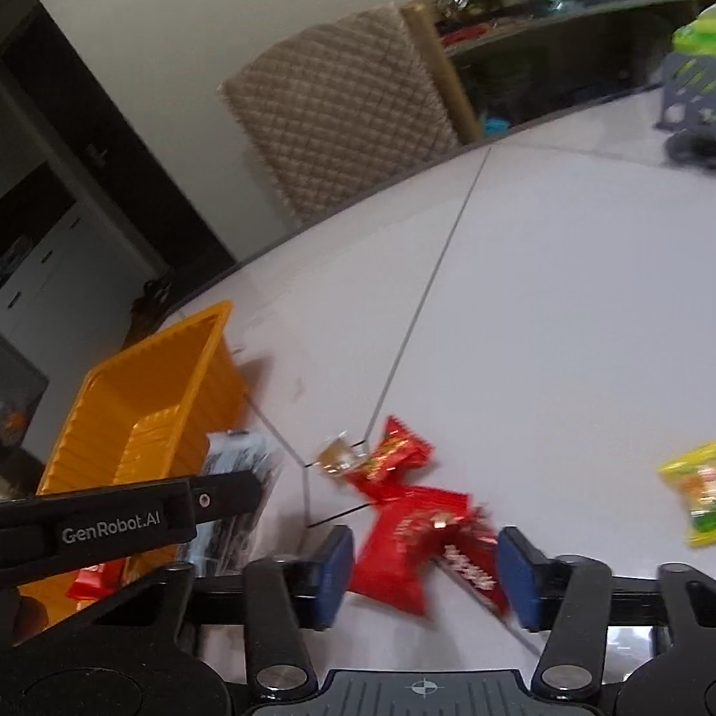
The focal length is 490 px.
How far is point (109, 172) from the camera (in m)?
2.260
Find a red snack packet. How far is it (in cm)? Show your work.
Position in the image: (411, 527)
Edges: (384, 602), (434, 488)
Span in the image = √((434 - 384)² + (602 - 488)²) = 124 px
Actual span ≈ 6.0 cm
Depth = focal length × actual span / span in the image = 490 × 6.0 / 124 = 23.7 cm
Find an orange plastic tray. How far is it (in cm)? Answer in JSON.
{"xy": [144, 412], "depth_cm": 43.4}
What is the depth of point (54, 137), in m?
1.932
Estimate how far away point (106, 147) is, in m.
2.136
